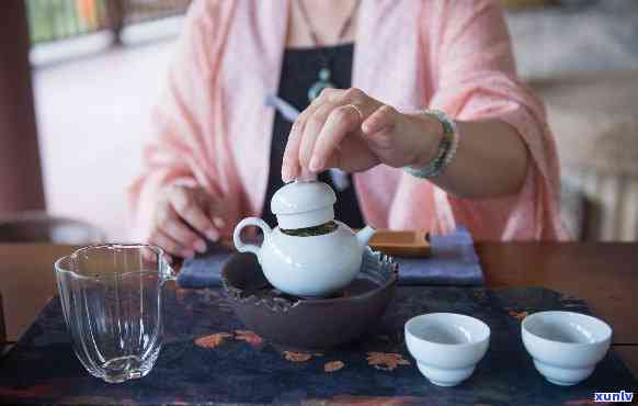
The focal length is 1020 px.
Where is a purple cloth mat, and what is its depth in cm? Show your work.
Pixel: (412, 271)
Edges: (180, 273), (478, 262)
Span in pixels = √((478 - 180)² + (273 - 262)²) = 298 px
True span ≈ 28.8 cm
Distance = focal length · true span / span in pixels = 1020 · 28.8 / 298 = 98.6 cm
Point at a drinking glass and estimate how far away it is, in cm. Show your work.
Pixel: (114, 307)
Edges: (110, 245), (120, 381)
Span in pixels = √((120 - 110)² + (381 - 245)²) = 136 px
True span ≈ 10.6 cm
Distance = focal length · true span / span in pixels = 1020 · 10.6 / 136 = 79.5 cm
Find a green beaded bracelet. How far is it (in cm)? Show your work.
Pixel: (443, 148)
Edges: (426, 178), (451, 119)
Span in pixels = √((451 - 426)² + (178 - 119)²) = 64 px
True span ≈ 6.5 cm
Distance = focal length · true span / span in pixels = 1020 · 6.5 / 64 = 103.6 cm
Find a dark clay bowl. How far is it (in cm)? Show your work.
Pixel: (309, 312)
Edges: (232, 305), (388, 303)
Span in pixels = √((388 - 232)² + (305 - 303)²) = 156 px
True span ≈ 11.9 cm
Distance = focal length · true span / span in pixels = 1020 · 11.9 / 156 = 77.8 cm
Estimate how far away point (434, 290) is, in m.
0.947
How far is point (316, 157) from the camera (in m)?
0.842
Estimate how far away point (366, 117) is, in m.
0.878
